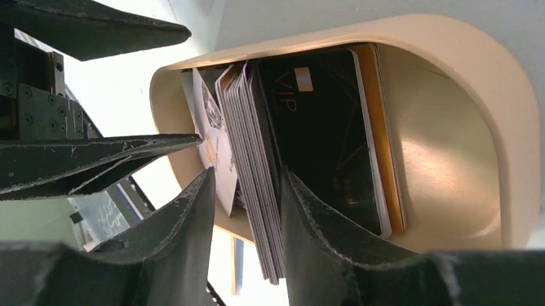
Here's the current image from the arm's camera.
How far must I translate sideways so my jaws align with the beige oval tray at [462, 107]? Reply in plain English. The horizontal offset in the image from the tool tip to the beige oval tray at [462, 107] is 7.5 centimetres to the right.
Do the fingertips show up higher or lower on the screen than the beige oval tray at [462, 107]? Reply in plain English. The fingertips are lower in the image.
